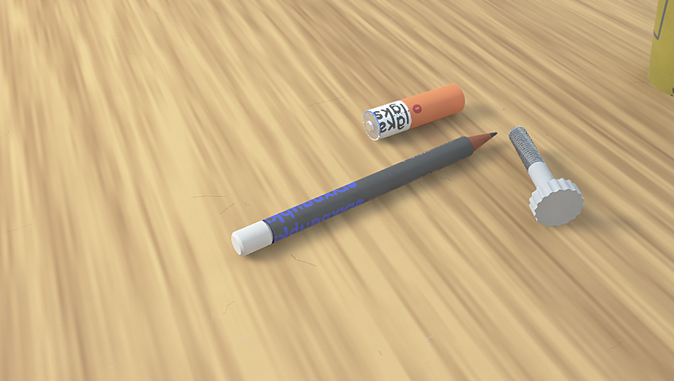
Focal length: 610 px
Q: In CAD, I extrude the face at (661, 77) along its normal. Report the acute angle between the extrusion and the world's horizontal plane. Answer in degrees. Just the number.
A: 11
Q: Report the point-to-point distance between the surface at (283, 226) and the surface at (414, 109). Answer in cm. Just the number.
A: 9
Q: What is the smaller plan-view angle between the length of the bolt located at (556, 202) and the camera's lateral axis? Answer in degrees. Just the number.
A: 85
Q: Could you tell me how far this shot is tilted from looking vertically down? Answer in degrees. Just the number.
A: 51
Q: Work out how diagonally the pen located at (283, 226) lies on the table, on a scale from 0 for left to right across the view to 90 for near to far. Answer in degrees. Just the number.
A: 34
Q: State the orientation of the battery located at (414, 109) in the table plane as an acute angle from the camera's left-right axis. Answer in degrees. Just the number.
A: 31
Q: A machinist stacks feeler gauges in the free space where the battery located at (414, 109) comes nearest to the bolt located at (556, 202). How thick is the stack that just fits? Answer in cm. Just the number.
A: 3
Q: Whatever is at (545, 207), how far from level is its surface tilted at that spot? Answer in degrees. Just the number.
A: 90
